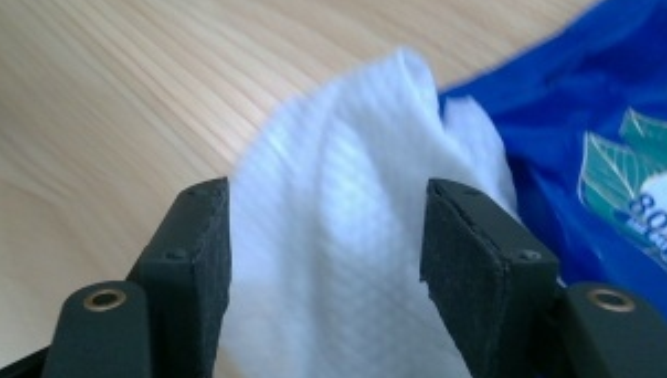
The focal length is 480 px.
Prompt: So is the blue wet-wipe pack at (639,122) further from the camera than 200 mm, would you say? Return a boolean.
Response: False

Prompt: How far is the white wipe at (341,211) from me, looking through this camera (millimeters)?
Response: Approximately 126 mm.

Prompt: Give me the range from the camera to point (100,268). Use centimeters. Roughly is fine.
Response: Maybe 14 cm.

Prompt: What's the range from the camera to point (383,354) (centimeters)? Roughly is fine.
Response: About 11 cm from the camera.

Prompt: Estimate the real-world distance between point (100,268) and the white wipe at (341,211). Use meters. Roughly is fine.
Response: ~0.08 m

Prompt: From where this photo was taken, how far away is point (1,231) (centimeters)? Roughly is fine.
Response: The depth is 15 cm.

